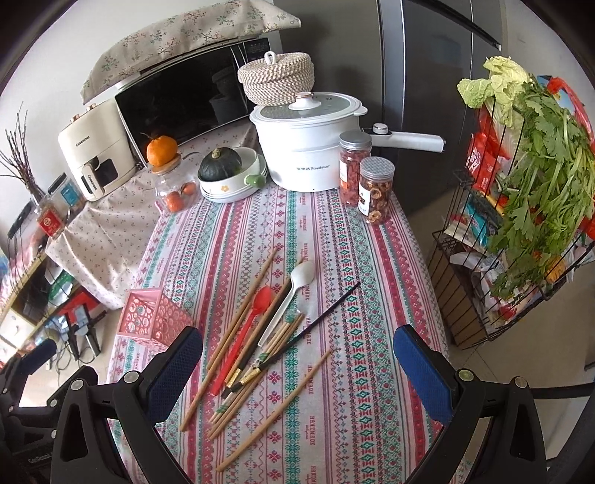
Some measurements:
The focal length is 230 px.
Could you figure out which of the utensils near (257, 334) and pixel (305, 148) is farther away?
pixel (305, 148)
Pixel (366, 387) closer than pixel (301, 348)? True or false?
true
Is pixel (388, 421) further away from the camera than pixel (328, 204)? True or false?
false
Could you check which is nearer to the camera, pixel (410, 399) or pixel (218, 239)?
pixel (410, 399)
How far does pixel (366, 387) sit from the utensils near (257, 334)? Give it in centimeters. Leave out the unit.
16.8
Could you work out the distance between pixel (305, 148) and pixel (328, 204)? Give it in centimeters. Leave out the unit.
12.8
